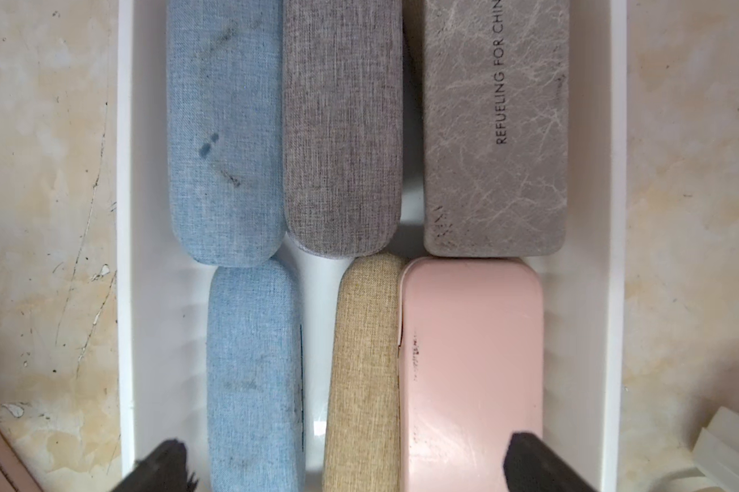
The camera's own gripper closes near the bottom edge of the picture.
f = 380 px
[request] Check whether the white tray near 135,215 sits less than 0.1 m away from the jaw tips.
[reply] No
